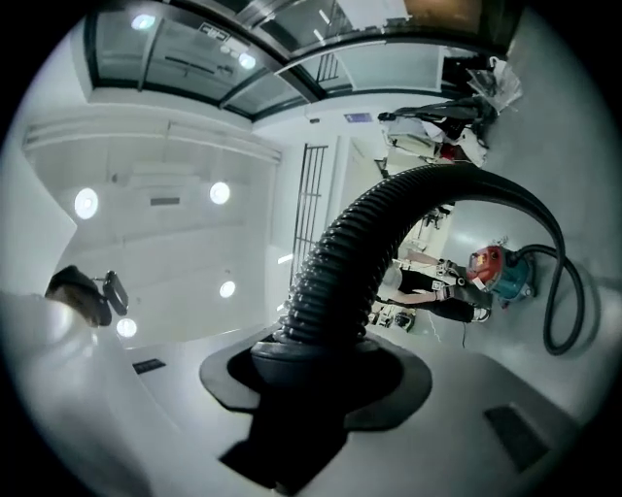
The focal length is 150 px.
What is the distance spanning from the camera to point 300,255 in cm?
457.8

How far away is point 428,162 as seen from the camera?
6.925 feet
